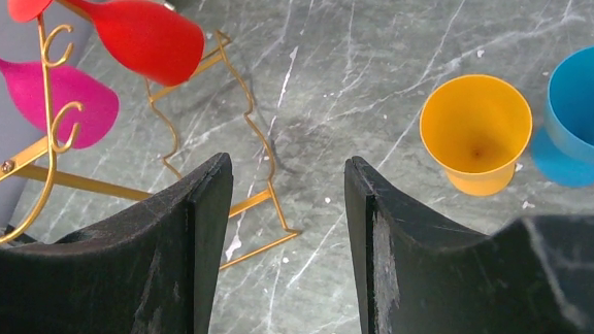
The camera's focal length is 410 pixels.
how far left-right is the rack at x=20, y=166 relative to the hand
In mm, please. left: 193 mm
Distance of the rack at x=20, y=166 from the lens (mm)? around 277 mm
